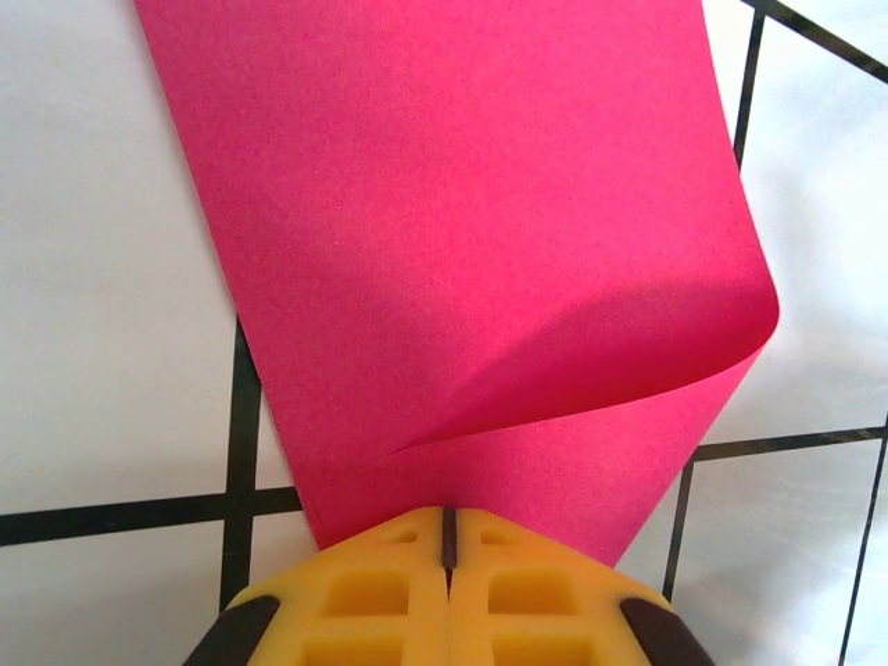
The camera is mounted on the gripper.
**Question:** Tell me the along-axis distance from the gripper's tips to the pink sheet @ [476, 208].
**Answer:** 2.0 centimeters

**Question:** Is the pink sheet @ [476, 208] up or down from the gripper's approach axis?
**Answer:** up

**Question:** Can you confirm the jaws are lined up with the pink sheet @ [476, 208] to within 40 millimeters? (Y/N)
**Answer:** N

